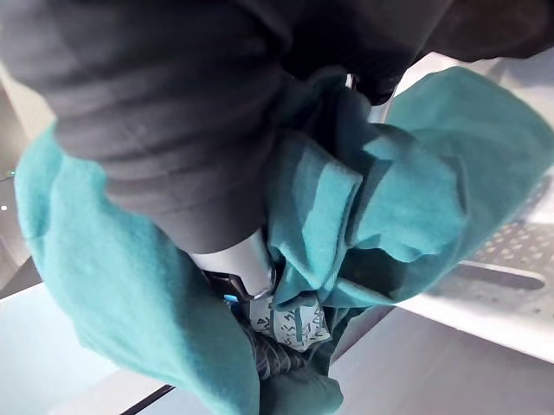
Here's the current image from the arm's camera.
**Measure the straight-line distance from the surface at x=154, y=288 to the teal garment at x=407, y=199.
Options: 79 millimeters | 18 millimeters | 8 millimeters | 37 millimeters**
79 millimeters

**What distance is the teal garment at x=407, y=199 from the camera at?
Options: 76 millimeters | 35 millimeters**
76 millimeters

**Calculate the distance from the surface at x=243, y=342 to the surface at x=380, y=144.
Options: 78 millimeters | 150 millimeters**
78 millimeters

**does the surface at x=425, y=238 sit further than 40 millimeters away from the lens
Options: Yes | No**
Yes

**distance from camera to the surface at x=154, y=288?
Options: 77 millimeters | 163 millimeters**
77 millimeters

**So how far away from us is the surface at x=215, y=338 in this picture?
Options: 84 millimeters | 40 millimeters**
84 millimeters

